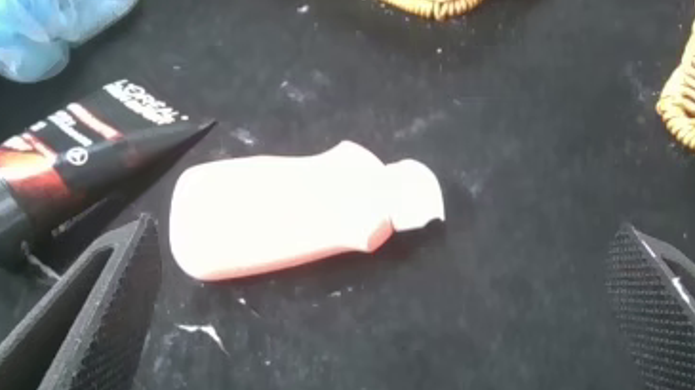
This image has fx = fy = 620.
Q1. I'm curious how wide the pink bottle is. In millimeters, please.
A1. About 46 mm.

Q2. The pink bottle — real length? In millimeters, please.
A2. About 118 mm.

